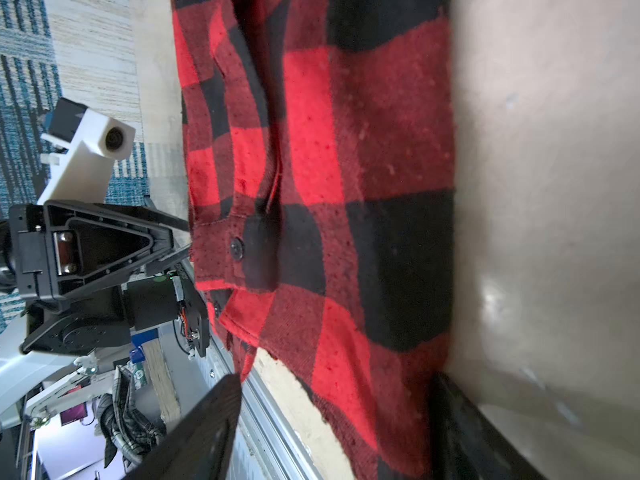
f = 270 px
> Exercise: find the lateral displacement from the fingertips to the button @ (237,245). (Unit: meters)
0.053 left
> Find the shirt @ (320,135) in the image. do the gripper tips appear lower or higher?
lower
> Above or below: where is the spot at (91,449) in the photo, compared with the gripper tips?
below
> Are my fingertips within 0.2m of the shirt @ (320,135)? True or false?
true
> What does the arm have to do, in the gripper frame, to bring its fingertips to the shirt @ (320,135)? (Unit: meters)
0.004 left, 0.076 up, 0.029 forward
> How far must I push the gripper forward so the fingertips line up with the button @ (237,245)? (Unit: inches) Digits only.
2.9
